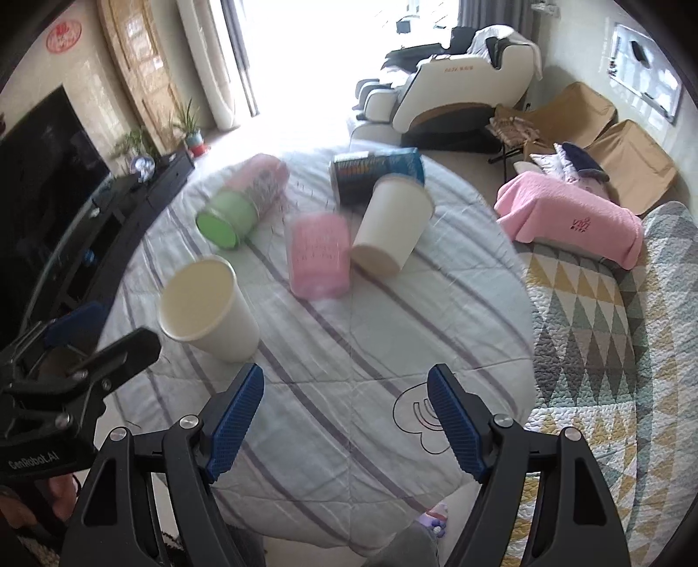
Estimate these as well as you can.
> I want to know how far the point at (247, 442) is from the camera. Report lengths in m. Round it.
approx. 0.20 m
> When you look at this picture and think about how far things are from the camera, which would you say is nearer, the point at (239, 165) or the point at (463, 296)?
the point at (463, 296)
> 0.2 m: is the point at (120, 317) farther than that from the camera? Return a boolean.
true
